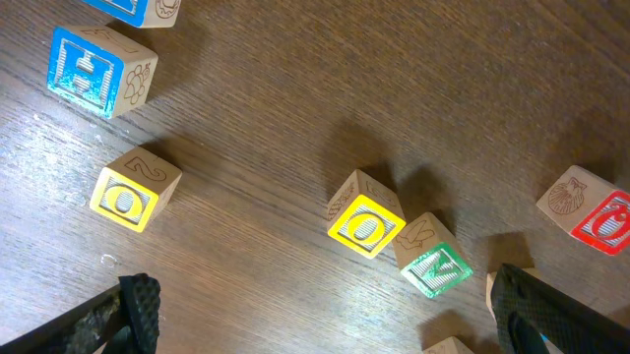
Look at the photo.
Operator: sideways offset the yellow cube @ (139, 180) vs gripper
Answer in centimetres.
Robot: It's 9.0 cm left.
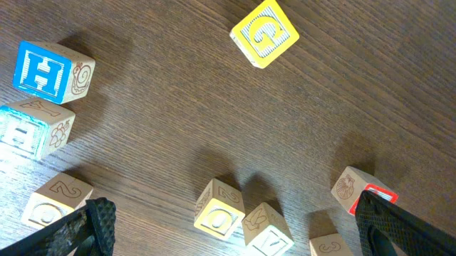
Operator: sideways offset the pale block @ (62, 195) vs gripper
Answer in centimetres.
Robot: It's 12.5 cm left.
